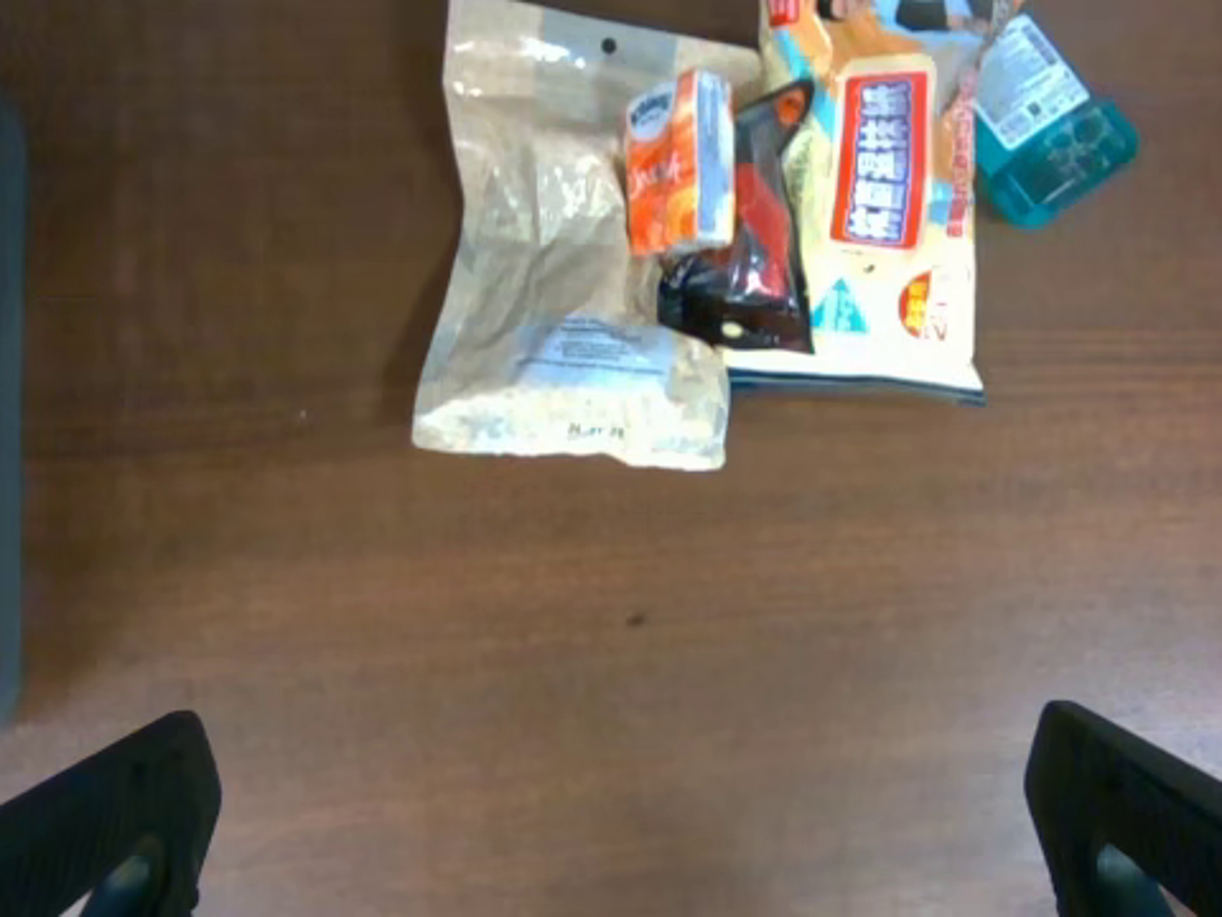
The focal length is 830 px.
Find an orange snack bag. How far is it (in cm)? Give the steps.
Pixel: (681, 115)
Edge pixels: (677, 80), (682, 253)
Span in pixels = √((682 − 677)² + (253 − 80)²) = 173 px
Physical span ≈ 7.6 cm
Distance = focal length × physical span ÷ span in pixels = 830 × 7.6 ÷ 173 = 36.5 cm
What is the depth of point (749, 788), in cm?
39.3
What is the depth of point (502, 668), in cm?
39.1
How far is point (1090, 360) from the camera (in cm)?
44.2
